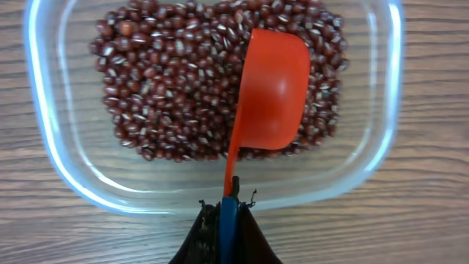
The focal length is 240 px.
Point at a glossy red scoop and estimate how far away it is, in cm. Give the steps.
Location: (275, 72)
Edge pixels: (237, 111), (299, 122)
Apparent span = √((299 - 237)² + (122 - 111)²) = 63 px
Actual span ≈ 3.2 cm
Distance from the camera = focal length × actual span / apparent span = 240 × 3.2 / 63 = 12.2 cm
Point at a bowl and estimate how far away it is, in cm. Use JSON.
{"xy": [134, 186], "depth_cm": 17.9}
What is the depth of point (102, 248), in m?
0.185
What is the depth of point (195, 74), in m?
0.132
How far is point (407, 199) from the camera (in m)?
0.207
